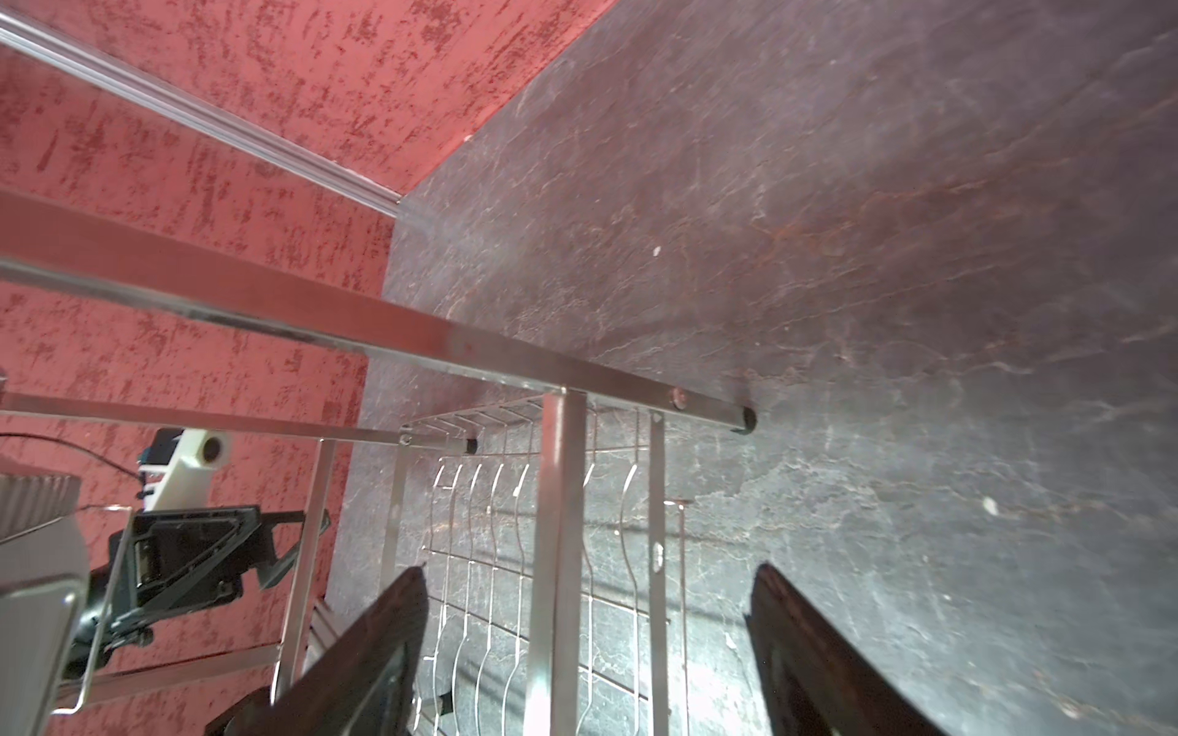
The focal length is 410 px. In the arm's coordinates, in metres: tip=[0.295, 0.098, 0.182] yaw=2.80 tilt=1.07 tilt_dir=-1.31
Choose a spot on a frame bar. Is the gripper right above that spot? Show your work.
Frame bar: pixel (554, 632)
Going straight down, the gripper lands at: (828, 559)
Gap right in the image ≈ -0.038 m
Gap up in the image ≈ -0.016 m
Image right, in the arm's axes = (cos(yaw), sin(yaw)) = (cos(2.80), sin(2.80)) = (-0.942, 0.335)
Image up, in the arm's axes = (-sin(yaw), cos(yaw)) = (-0.335, -0.942)
Move = gap right * image right + gap up * image up = -0.038 * (-0.942, 0.335) + (-0.016) * (-0.335, -0.942) = (0.041, 0.002) m
Goal = tip + move = (0.295, 0.098) + (0.041, 0.002) = (0.336, 0.100) m
Length of the move = sqrt(0.041^2 + 0.002^2) = 0.041 m
Lined up (within 0.02 m)? 0.041 >= 0.02, so no
